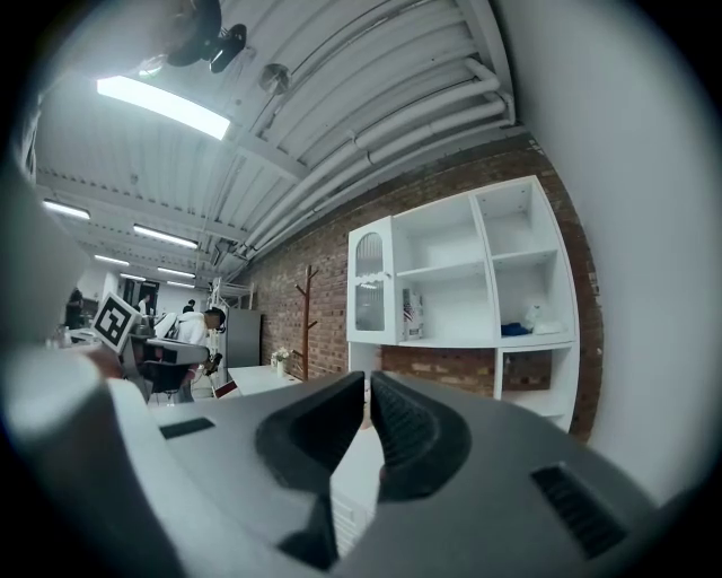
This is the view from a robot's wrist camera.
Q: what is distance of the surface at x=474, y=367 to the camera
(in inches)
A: 29.9
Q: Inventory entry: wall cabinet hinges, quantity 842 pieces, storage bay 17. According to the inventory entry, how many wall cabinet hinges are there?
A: The entry lists 842 pieces of wall cabinet hinges.
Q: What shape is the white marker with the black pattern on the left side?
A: Square
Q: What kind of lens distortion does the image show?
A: Wide-angle fisheye distortion
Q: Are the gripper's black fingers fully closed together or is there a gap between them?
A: There is a gap between the fingers, so the gripper is partly open.
